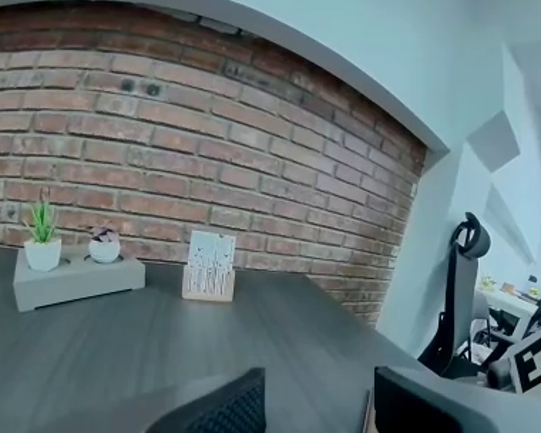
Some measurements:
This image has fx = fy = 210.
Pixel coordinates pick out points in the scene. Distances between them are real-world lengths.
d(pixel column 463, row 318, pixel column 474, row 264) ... 28.3 centimeters
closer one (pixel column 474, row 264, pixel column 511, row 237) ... pixel column 474, row 264
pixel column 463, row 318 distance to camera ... 59.2 centimeters
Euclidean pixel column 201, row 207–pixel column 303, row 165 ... 32.8 centimeters
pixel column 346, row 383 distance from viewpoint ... 22.1 centimeters
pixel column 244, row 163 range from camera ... 62.9 centimeters
